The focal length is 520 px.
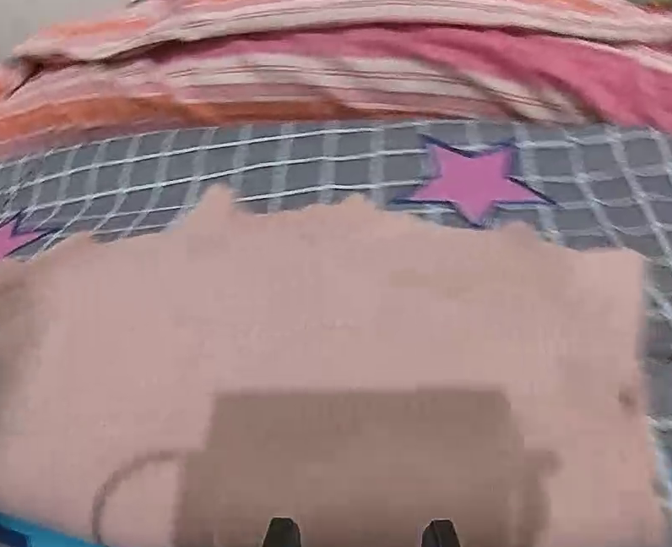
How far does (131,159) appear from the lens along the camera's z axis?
51.8 centimetres

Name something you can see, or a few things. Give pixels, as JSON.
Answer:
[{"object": "pink garment", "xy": [317, 370]}]

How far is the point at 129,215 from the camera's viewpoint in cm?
46.6

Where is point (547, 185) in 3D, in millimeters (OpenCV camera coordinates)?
(169, -79, 402)

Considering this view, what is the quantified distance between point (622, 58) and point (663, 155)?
0.349ft

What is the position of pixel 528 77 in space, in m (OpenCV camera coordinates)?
(0.172, -0.192, 0.442)

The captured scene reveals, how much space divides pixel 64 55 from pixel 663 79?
0.673m

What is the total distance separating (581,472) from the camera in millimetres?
151

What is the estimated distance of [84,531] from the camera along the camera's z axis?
0.163 meters

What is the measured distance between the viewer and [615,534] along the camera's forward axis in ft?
0.446

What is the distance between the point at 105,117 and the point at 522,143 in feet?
1.533

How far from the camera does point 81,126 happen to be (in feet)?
1.945

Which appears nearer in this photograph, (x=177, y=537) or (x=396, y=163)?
(x=177, y=537)

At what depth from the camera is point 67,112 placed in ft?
1.946

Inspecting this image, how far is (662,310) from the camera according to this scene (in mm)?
248

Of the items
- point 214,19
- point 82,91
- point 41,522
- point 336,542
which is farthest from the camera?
point 82,91

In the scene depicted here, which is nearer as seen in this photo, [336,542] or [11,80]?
[336,542]

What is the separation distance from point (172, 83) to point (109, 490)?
493 mm
